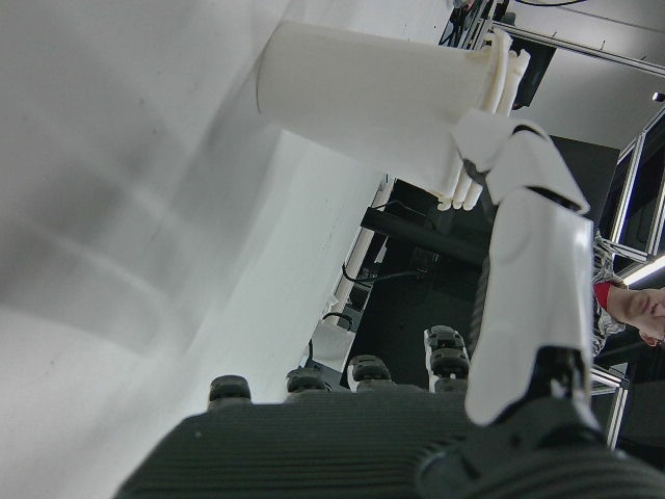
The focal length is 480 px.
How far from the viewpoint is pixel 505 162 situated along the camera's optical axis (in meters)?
0.102

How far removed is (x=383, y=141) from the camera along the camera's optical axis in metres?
0.226

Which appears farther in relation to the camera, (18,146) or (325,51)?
(325,51)

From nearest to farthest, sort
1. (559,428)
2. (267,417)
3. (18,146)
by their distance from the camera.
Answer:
(559,428)
(267,417)
(18,146)

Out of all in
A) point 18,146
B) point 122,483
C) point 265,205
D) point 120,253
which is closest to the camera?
point 18,146

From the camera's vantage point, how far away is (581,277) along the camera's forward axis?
86 mm

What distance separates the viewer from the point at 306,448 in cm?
8.5

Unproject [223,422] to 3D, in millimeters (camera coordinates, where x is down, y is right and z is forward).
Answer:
(32, -21, 92)

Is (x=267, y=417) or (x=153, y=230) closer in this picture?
(x=267, y=417)

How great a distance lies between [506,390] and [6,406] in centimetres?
15.6

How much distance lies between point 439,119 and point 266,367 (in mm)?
306

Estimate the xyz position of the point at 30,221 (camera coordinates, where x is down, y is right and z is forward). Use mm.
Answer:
(-9, -87, 139)

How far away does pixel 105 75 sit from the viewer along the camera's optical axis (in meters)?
0.145

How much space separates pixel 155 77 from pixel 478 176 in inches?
4.66

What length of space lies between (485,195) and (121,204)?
13.0 cm

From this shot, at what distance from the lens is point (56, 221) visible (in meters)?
0.148

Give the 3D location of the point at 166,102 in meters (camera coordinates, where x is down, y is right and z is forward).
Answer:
(-0.055, -0.061, 0.177)

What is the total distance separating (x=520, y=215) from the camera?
0.300 feet

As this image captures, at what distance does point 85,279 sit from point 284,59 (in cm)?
13.5

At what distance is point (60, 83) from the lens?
0.132 metres

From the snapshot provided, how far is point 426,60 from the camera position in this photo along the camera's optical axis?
0.688 feet

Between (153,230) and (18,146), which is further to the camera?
(153,230)

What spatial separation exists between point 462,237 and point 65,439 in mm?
714
